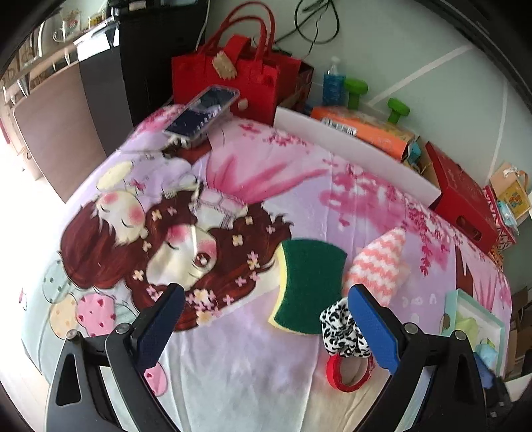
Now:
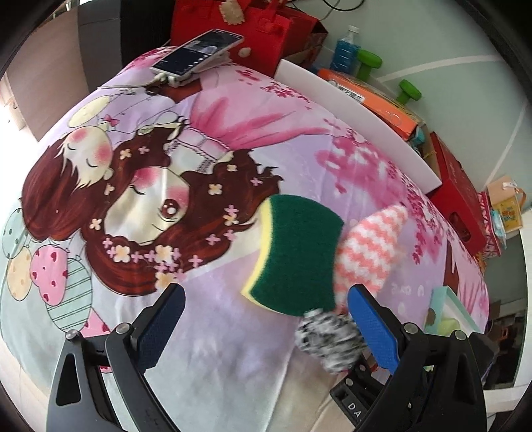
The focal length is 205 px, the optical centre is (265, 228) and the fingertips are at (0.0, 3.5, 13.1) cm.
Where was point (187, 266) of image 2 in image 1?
[221, 304]
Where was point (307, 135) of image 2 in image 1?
[309, 178]
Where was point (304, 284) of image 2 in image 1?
[318, 308]
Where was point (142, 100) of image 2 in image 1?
[161, 164]
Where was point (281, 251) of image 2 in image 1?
[296, 285]
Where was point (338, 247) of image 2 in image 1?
[345, 274]
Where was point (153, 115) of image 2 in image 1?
[174, 179]
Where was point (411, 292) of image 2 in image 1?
[423, 302]
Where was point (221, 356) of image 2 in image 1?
[255, 374]
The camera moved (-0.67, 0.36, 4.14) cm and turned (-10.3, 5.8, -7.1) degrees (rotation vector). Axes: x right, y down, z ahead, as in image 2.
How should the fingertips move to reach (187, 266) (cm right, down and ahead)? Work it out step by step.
Match in image 1: (221, 304)
Lens distortion: small
Without the rotation = (221, 304) rotated by (10.3, -5.8, 7.1) degrees = (195, 259)
Disparity in x = 195 − 187 = 8 px, too small to triangulate
Estimated depth ≈ 16.0 cm
Right of the camera ≈ -6.5 cm
Down from the camera ≈ 3.2 cm
From the fingertips = (right, down, depth) − fingertips = (-6.5, 3.2, 16.0) − (0.0, 3.5, 13.1) = (-6.5, -0.3, 2.9) cm
Is that point where the fingertips would close? no
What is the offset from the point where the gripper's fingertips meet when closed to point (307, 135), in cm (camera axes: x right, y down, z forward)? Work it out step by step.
Match in image 1: (309, 178)
Lens distortion: small
Without the rotation = (309, 178) rotated by (10.3, -5.8, 7.1) degrees = (298, 143)
Disparity in x = 298 − 307 = -9 px, too small to triangulate
Estimated depth ≈ 25.7 cm
Right of the camera ≈ 5.8 cm
Down from the camera ≈ -12.9 cm
From the fingertips = (right, down, depth) − fingertips = (5.8, -12.9, 25.7) − (0.0, 3.5, 13.1) = (5.8, -16.4, 12.6) cm
Is that point where the fingertips would close? no
